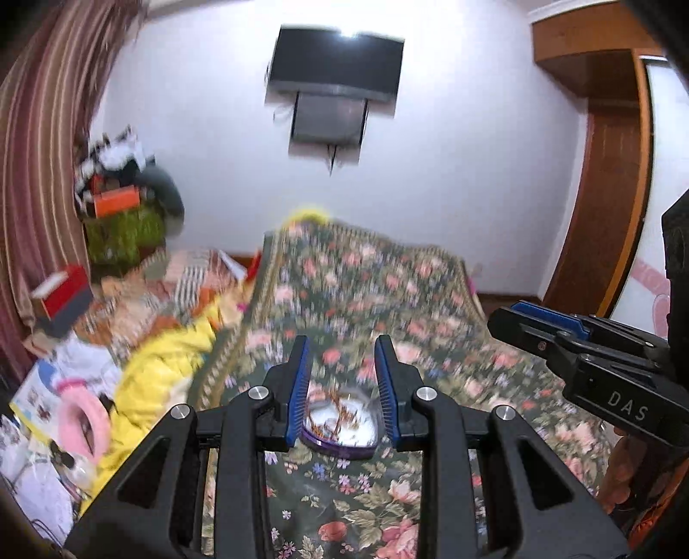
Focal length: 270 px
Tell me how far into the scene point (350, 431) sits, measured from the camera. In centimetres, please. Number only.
28.9
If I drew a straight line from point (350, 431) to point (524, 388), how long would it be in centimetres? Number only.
30.1
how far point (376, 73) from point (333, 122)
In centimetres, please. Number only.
40.5
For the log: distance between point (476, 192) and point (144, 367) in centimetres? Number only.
192.8
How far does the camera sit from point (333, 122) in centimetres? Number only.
128.7
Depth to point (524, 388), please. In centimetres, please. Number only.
34.4
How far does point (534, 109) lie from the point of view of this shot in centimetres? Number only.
130.6
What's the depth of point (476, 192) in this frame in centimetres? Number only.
160.1
